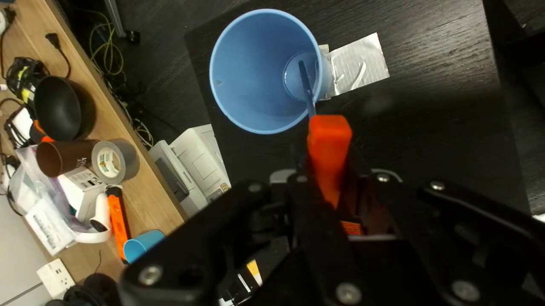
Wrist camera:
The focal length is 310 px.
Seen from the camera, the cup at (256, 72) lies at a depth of 31 centimeters.
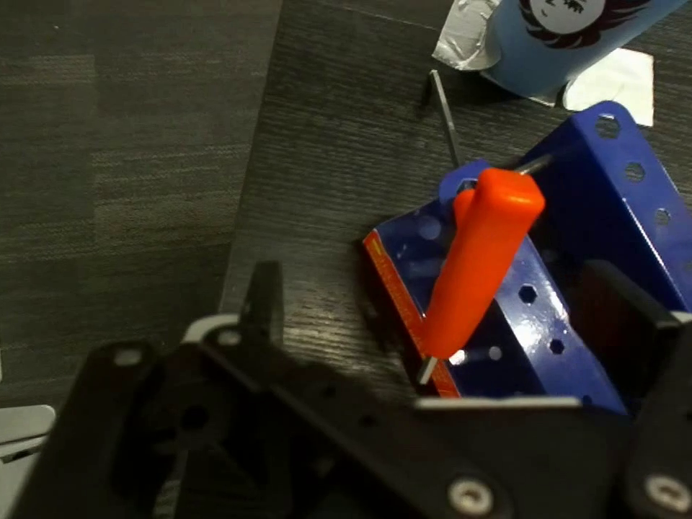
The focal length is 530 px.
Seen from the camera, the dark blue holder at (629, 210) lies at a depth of 21 centimeters.
